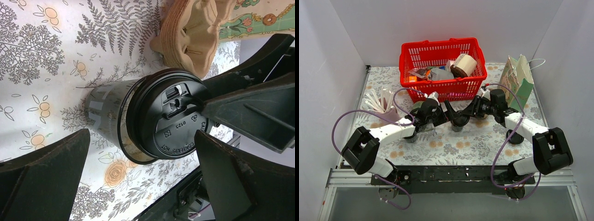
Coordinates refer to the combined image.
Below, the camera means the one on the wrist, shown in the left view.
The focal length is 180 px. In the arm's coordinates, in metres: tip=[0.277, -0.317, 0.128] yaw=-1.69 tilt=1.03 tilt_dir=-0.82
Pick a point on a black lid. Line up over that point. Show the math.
Black lid: pixel (172, 119)
Spot straight below the gripper: (142, 134)
Gap right in the picture ≈ 0.021 m
Gap up in the picture ≈ 0.012 m
Picture right, in the arm's axes = (cos(yaw), sin(yaw)) = (cos(-1.69), sin(-1.69)) = (-0.119, -0.993)
Picture up, in the arm's axes = (-sin(yaw), cos(yaw)) = (0.993, -0.119)
Move = gap right × picture right + gap up × picture up = 0.021 × (-0.119, -0.993) + 0.012 × (0.993, -0.119) = (0.009, -0.022) m
Goal = tip + move = (0.277, -0.317) + (0.009, -0.022) = (0.286, -0.339) m
Distance to move = √(0.009² + (-0.022)²) = 0.024 m
Lined up before moving (within 0.02 m)? 0.024 ≥ 0.02, so no
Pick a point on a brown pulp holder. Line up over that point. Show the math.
Brown pulp holder: pixel (193, 32)
Spot straight below the gripper: (142, 134)
Gap right in the picture ≈ 0.179 m
Gap up in the picture ≈ 0.124 m
Picture right, in the arm's axes = (cos(yaw), sin(yaw)) = (cos(-1.69), sin(-1.69)) = (-0.119, -0.993)
Picture up, in the arm's axes = (-sin(yaw), cos(yaw)) = (0.993, -0.119)
Move = gap right × picture right + gap up × picture up = 0.179 × (-0.119, -0.993) + 0.124 × (0.993, -0.119) = (0.102, -0.193) m
Goal = tip + move = (0.277, -0.317) + (0.102, -0.193) = (0.379, -0.510) m
Distance to move = √(0.102² + (-0.193)²) = 0.218 m
Lined up before moving (within 0.02 m)? 0.218 ≥ 0.02, so no
